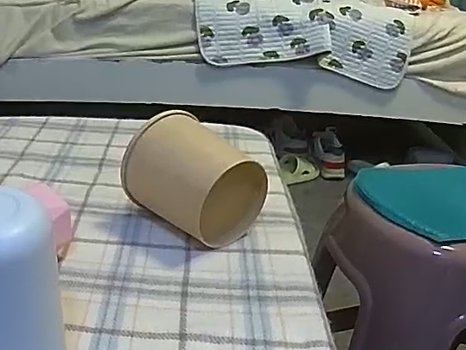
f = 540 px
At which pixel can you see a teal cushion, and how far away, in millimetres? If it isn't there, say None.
459,204, 580 mm
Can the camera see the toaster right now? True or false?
false
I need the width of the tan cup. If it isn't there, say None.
78 mm
